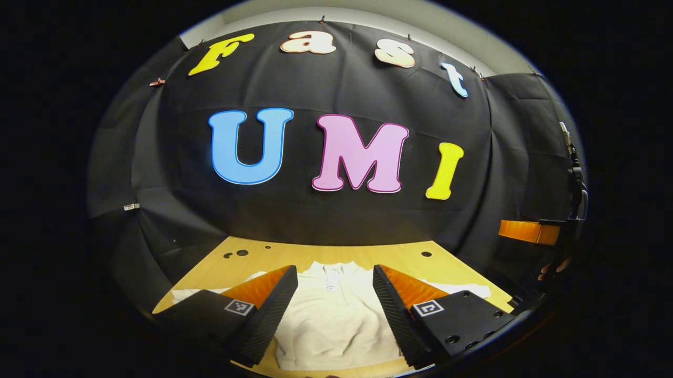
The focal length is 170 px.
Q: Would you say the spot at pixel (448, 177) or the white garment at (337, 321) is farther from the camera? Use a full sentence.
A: Of the spot at pixel (448, 177) and the white garment at (337, 321), the camera is farther from the spot at pixel (448, 177).
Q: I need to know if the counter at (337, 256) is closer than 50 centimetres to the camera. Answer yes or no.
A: no
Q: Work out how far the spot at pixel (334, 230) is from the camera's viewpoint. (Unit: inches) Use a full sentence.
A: The spot at pixel (334, 230) lies at roughly 28.2 inches from the camera.
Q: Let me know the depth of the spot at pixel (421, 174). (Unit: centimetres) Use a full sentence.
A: The spot at pixel (421, 174) has a depth from the camera of 65.1 centimetres.
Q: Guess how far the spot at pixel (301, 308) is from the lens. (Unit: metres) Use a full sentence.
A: The camera sees the spot at pixel (301, 308) at a depth of 0.328 metres.
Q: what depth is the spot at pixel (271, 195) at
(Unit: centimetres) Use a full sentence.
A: From where the picture was taken, the spot at pixel (271, 195) is about 61.9 centimetres away.
